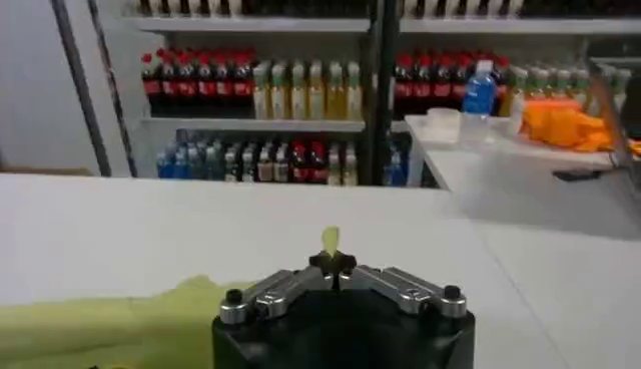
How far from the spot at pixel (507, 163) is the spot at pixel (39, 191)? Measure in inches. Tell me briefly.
Between the spot at pixel (39, 191) and the spot at pixel (507, 163), the distance is 37.0 inches.
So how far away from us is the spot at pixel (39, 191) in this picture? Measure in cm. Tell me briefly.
The z-distance from the camera to the spot at pixel (39, 191) is 59.2 centimetres.
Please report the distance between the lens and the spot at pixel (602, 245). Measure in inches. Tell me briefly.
The spot at pixel (602, 245) lies at roughly 18.0 inches from the camera.
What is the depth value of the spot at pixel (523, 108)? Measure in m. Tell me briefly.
The spot at pixel (523, 108) is at a depth of 0.925 metres.
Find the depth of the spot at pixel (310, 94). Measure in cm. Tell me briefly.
Along the camera's viewing axis, the spot at pixel (310, 94) is 126.5 centimetres out.
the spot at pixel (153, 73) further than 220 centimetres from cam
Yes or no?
No
